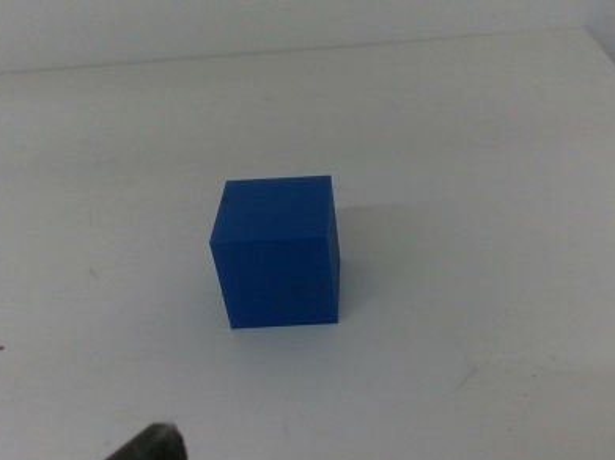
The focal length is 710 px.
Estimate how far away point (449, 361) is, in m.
0.309
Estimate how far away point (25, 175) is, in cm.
46.5
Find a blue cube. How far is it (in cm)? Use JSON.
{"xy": [274, 242], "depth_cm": 30.1}
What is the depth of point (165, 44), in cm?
60.0
